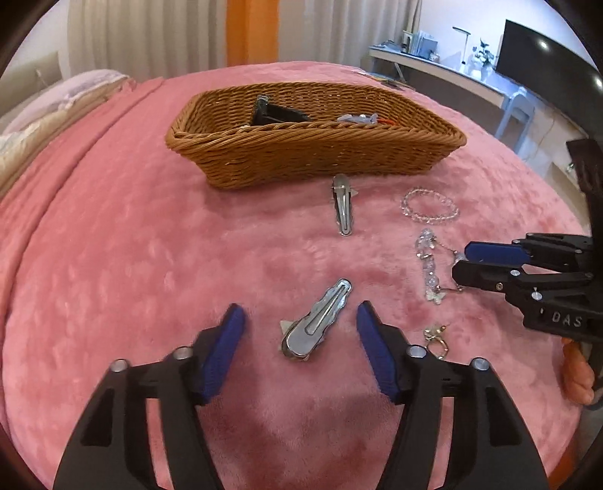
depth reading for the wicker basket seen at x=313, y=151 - 16.7 centimetres
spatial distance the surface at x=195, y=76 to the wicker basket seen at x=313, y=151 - 104.7 centimetres
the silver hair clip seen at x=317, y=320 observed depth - 11.2 centimetres
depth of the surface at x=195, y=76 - 75.5 centimetres
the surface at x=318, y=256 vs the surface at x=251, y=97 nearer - The surface at x=318, y=256
